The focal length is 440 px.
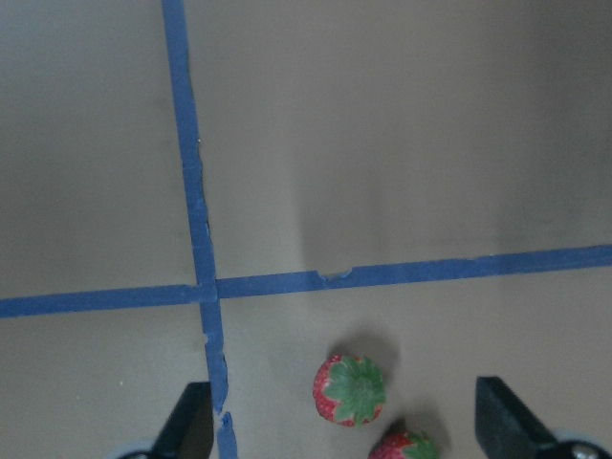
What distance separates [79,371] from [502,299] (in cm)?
21.1

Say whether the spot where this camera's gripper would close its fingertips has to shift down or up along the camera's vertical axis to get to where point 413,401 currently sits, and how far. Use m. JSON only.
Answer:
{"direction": "down", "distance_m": 0.025}

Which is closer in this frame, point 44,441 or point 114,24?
point 114,24

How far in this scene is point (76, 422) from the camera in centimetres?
22.8

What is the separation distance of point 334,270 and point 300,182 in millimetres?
45

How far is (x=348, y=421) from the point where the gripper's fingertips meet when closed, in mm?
39

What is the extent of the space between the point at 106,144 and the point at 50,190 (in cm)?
3.7

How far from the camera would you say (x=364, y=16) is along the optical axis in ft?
0.65

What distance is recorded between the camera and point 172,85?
0.675 ft

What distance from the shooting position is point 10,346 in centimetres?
22.5

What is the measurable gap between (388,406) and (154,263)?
13.5 centimetres

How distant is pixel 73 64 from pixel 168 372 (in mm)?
155

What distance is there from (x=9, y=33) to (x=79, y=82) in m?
0.04

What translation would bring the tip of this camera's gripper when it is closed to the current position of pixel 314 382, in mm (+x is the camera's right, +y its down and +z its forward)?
(-9, 11, 43)

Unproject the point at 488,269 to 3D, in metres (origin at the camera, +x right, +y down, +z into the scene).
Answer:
(0.084, 0.018, 0.207)

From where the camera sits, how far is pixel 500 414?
0.13 meters

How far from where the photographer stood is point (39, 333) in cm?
22.3

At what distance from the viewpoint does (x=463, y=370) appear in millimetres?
213

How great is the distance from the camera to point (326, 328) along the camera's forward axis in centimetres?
21.5

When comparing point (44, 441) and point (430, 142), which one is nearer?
point (430, 142)

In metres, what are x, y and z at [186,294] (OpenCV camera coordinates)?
(-0.059, 0.031, 0.217)

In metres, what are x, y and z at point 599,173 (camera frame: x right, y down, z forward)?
(0.131, -0.026, 0.199)

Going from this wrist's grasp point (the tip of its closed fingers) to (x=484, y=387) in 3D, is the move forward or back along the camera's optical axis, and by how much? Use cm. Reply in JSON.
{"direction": "back", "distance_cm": 2.2}

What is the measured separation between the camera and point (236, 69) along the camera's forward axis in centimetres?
20.3
